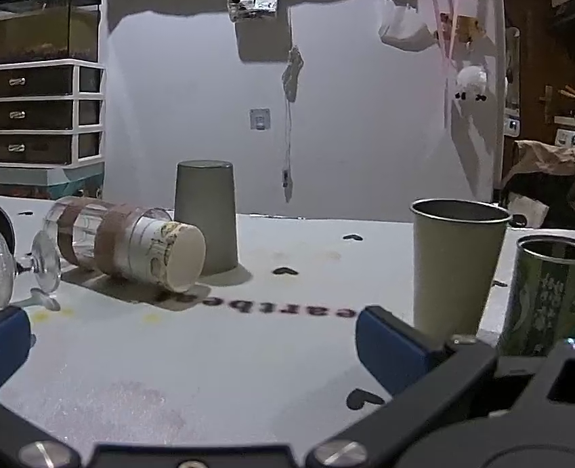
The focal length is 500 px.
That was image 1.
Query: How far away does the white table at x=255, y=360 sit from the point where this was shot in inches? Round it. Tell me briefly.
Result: The camera is 14 inches from the white table at x=255, y=360.
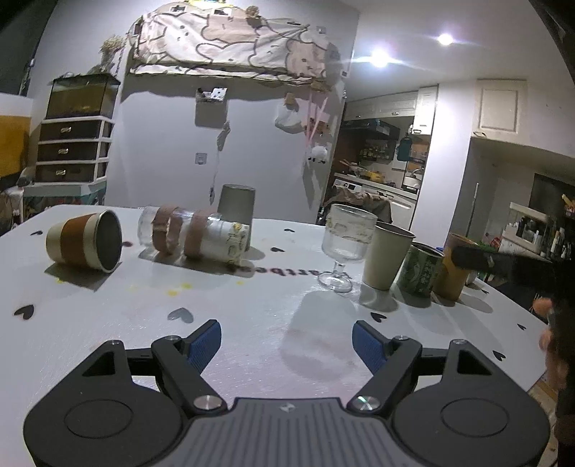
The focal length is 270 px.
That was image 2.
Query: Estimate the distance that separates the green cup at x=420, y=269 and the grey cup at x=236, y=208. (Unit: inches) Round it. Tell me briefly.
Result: roughly 14 inches
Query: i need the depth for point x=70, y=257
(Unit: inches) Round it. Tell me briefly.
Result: Roughly 11 inches from the viewpoint.
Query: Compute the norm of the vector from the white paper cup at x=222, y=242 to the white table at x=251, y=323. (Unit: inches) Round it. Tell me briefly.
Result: Best guess: 6 inches.
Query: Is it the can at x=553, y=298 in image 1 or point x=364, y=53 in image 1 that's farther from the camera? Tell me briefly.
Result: That's point x=364, y=53 in image 1.
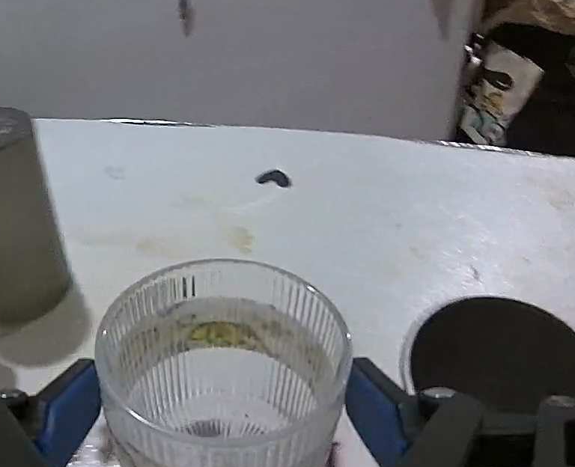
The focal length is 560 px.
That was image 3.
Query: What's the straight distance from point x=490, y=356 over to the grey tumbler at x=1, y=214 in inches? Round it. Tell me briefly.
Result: Roughly 10 inches in a straight line.
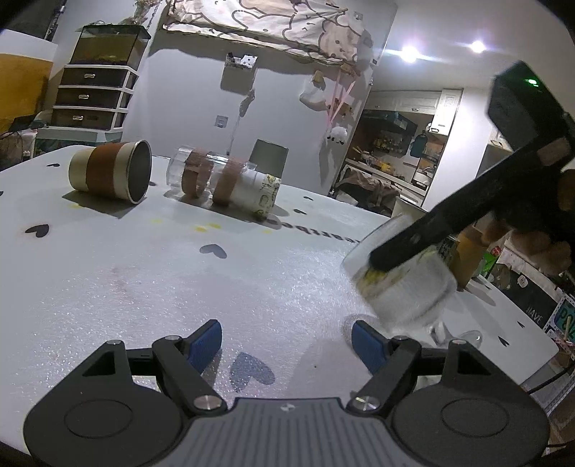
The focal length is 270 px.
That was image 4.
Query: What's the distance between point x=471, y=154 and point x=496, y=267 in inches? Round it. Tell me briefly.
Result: Just about 34 inches.
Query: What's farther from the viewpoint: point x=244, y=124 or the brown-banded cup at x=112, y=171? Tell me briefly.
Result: Point x=244, y=124, it's more distant.
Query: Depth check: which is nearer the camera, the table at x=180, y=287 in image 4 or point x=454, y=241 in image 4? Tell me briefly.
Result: The table at x=180, y=287 in image 4 is nearer the lens.
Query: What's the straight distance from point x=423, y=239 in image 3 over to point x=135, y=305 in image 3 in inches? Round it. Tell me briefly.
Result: 12 inches or so.
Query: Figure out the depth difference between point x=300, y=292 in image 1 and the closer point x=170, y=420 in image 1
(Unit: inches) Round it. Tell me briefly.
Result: Point x=300, y=292 in image 1 sits 9 inches further back.
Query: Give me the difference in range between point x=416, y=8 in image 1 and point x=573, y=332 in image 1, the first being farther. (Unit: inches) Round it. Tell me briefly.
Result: Looks like 35 inches.
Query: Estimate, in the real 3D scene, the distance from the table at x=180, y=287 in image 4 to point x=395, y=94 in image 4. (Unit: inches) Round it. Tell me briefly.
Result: Approximately 133 inches.
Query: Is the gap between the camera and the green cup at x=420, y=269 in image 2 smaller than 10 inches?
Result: Nope.
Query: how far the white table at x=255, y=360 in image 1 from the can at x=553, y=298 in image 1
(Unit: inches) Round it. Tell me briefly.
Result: approx 9 inches
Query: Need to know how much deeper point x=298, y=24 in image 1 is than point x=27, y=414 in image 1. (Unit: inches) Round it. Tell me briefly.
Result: It's 40 inches deeper.
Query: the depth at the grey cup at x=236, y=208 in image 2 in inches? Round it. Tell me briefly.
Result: Its depth is about 18 inches.
